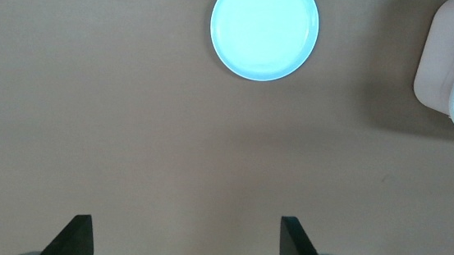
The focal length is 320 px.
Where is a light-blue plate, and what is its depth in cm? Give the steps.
Location: (264, 18)
Edge pixels: (211, 25), (318, 25)
Apparent size = 318 - 211 = 107 px
Physical size ≈ 18.4 cm
Depth = focal length * physical size / apparent size = 320 * 18.4 / 107 = 55.0 cm
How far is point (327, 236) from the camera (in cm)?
66.0
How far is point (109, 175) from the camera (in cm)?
63.5
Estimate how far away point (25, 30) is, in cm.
57.1
